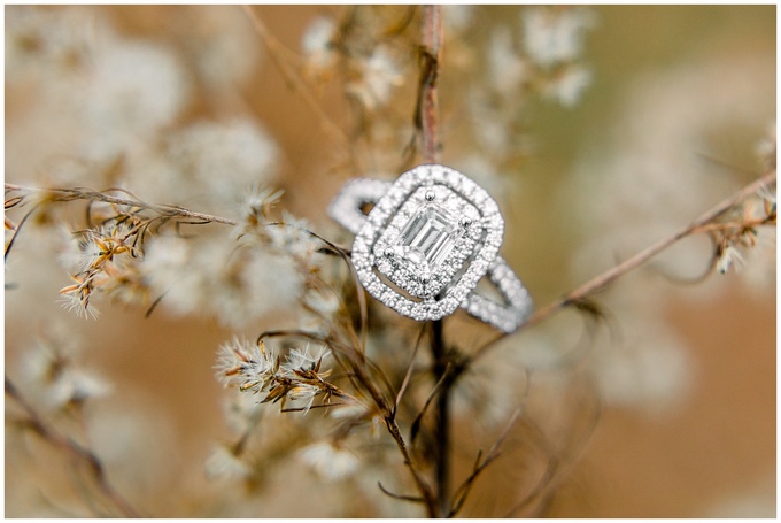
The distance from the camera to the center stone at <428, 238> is 79 mm.
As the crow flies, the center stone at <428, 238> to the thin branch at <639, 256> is 18 mm.
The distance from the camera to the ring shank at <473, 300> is 84 mm.
